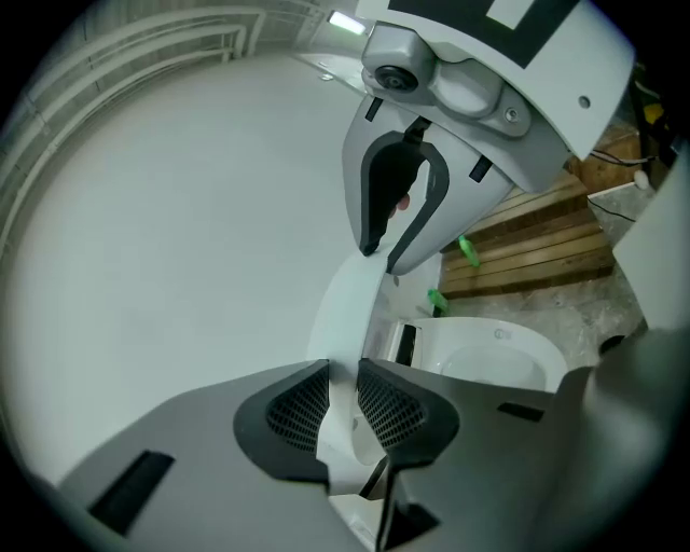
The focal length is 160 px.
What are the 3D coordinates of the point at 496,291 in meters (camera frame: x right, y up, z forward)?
(0.859, -0.081, 0.724)

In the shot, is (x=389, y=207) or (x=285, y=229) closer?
(x=389, y=207)

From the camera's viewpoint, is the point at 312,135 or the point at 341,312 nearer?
the point at 341,312

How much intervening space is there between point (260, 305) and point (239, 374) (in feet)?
0.840

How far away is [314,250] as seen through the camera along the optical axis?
663 mm

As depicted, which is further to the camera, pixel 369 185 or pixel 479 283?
pixel 479 283

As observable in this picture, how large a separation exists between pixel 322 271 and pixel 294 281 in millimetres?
126

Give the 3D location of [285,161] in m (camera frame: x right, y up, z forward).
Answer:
(-0.288, 0.568, 0.673)

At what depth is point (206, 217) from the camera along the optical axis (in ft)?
1.588

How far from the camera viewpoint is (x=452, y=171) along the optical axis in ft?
0.207

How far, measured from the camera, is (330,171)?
78.4cm

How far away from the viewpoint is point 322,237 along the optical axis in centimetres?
69.2

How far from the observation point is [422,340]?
502 millimetres

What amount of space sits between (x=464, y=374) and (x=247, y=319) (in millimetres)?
686

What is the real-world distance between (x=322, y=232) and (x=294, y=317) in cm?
37.7

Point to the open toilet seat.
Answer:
(492, 360)

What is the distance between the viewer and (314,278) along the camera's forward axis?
63.1 cm

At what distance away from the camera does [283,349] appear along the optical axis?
52.1cm
